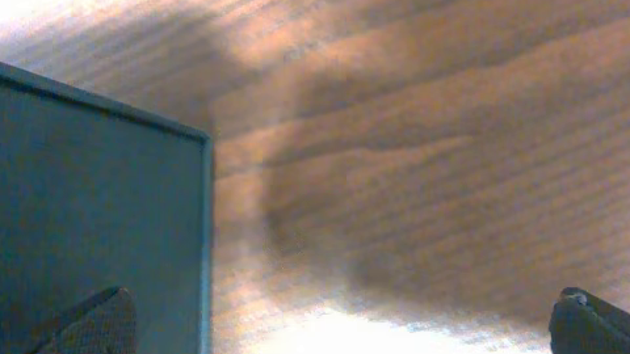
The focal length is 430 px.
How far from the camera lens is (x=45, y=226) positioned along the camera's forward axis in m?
0.109

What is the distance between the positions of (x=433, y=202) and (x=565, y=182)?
4.0 centimetres

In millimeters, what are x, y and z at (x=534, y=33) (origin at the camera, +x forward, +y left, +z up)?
(131, -71, 46)

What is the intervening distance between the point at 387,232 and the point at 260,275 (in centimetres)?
4.9

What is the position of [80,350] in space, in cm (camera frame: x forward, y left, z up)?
(7.9, 4.2, -3.1)

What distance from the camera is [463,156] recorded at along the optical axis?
0.135m

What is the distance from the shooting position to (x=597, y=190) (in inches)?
4.75

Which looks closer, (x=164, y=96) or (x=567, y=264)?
(x=567, y=264)

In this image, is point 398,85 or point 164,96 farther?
point 164,96

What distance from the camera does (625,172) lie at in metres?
0.119

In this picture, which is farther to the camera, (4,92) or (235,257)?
(235,257)

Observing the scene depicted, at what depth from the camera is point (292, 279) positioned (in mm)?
151

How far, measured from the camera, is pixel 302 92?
15.7 cm

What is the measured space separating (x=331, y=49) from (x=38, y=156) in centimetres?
9.7

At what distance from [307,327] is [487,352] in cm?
5.8

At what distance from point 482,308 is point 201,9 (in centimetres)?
15.4

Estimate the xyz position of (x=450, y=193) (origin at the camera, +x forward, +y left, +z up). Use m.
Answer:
(0.135, -0.044, -0.005)

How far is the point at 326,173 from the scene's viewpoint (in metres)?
0.150

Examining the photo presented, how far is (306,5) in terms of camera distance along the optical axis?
0.160 meters

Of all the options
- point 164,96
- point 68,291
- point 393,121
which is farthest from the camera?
point 164,96

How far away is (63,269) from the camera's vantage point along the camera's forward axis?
11.1cm

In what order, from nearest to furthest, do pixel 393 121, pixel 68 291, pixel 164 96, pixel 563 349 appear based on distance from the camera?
pixel 563 349, pixel 68 291, pixel 393 121, pixel 164 96

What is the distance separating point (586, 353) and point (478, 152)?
0.222 ft
